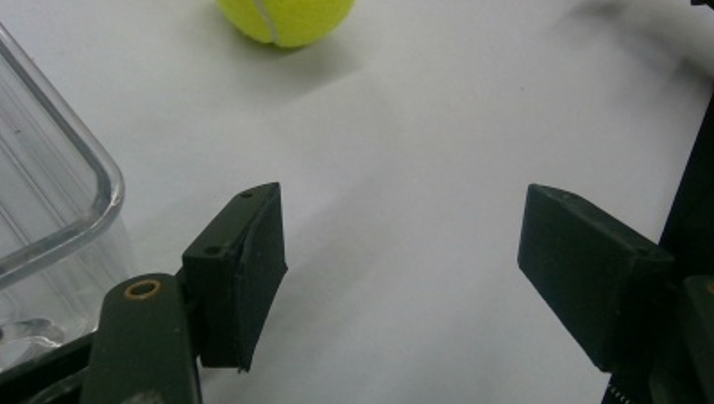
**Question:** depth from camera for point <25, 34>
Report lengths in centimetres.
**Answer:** 15.3 cm

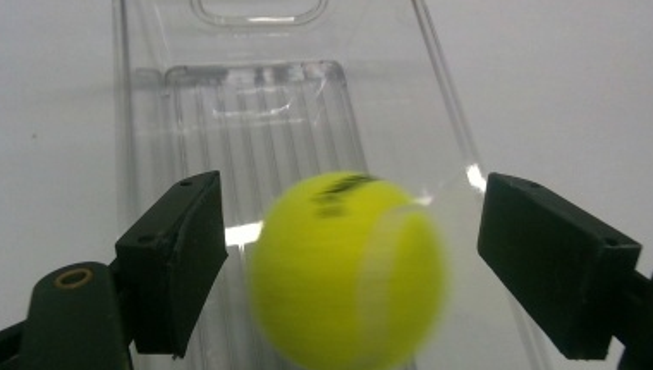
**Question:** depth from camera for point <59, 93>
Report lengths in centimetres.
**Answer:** 17.3 cm

